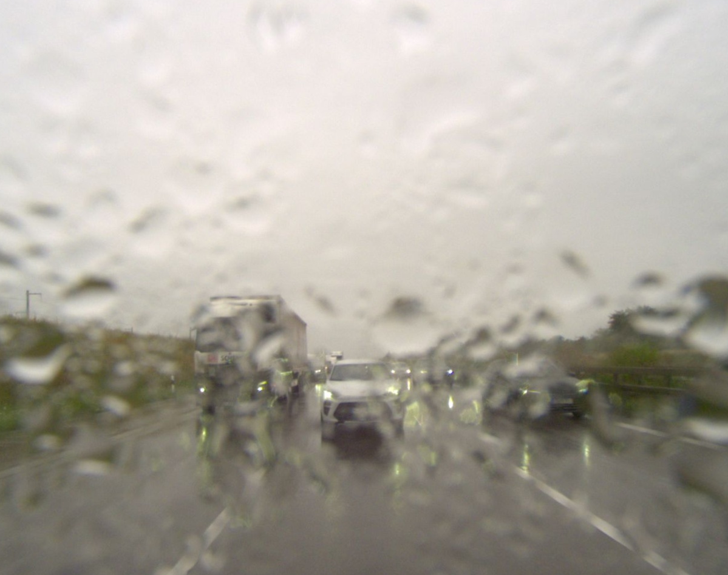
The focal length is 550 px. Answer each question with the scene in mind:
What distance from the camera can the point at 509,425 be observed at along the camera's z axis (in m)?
13.1

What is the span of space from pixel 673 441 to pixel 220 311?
13176mm

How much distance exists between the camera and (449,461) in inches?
340

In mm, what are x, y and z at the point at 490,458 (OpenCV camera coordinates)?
(2060, 2811, 8812)

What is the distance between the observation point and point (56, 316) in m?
31.7

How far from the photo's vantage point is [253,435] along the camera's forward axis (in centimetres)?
1688

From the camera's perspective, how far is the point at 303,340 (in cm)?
2945

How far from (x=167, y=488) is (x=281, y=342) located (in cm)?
1297

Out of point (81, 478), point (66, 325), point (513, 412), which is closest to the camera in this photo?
point (81, 478)

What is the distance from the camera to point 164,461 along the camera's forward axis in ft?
29.4

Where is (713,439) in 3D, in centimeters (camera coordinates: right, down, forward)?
(648, 285, 1021)

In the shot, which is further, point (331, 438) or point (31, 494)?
point (331, 438)

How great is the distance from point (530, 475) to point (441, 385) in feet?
72.4

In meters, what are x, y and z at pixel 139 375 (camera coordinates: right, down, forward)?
(-13.77, 5.39, 32.78)

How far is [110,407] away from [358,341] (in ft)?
41.5

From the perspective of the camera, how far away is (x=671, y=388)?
48.7 feet

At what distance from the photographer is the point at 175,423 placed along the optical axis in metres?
15.3

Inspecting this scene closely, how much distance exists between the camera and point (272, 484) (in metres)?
7.27

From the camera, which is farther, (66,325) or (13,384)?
(66,325)

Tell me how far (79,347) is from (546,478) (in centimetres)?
2930

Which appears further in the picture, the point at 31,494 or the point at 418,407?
the point at 418,407

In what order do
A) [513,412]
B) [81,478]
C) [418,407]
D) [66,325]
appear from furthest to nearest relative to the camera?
1. [66,325]
2. [418,407]
3. [513,412]
4. [81,478]

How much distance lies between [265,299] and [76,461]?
37.1 ft
